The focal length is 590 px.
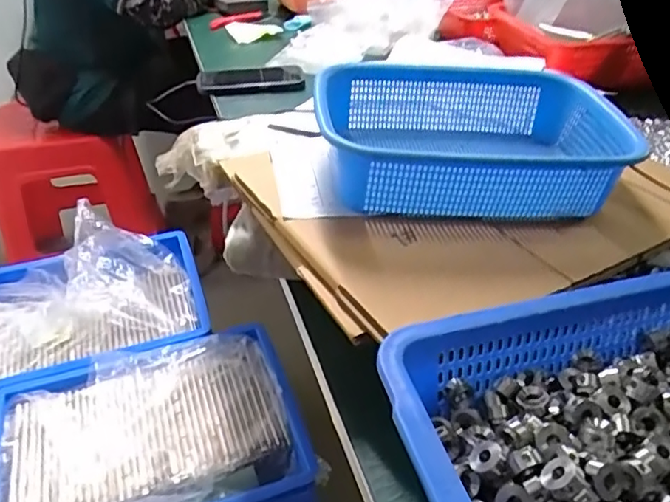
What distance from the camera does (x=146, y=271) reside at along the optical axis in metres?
1.064

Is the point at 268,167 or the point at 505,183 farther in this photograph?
the point at 268,167

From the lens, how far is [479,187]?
1.604 ft

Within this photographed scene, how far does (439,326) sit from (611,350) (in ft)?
0.451

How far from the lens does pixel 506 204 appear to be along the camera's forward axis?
505 millimetres

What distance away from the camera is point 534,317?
1.261 ft

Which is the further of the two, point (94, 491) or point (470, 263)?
point (94, 491)

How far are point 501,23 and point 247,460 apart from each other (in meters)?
0.788

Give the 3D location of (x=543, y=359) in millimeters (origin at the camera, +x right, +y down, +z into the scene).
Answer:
(143, 74, 405)

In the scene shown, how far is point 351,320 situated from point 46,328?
27.92 inches

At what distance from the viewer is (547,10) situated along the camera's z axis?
33.91 inches

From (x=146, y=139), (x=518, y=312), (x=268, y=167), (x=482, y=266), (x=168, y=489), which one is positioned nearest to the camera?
(x=518, y=312)

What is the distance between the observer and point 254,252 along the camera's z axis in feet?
1.741

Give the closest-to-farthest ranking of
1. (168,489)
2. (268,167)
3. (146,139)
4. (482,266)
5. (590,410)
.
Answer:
(590,410) < (482,266) < (268,167) < (168,489) < (146,139)

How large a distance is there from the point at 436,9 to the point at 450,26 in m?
0.044

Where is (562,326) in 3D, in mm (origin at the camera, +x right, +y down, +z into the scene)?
(153, 51, 396)

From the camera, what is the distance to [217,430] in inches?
31.83

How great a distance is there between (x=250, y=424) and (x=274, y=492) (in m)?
0.105

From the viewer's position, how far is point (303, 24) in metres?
1.068

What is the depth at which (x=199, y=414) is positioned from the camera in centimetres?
84.2

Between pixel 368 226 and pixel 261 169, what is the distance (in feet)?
0.454

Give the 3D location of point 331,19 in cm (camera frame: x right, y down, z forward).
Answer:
(-0.7, -40.9, 104.3)

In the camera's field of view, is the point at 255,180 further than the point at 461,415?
Yes
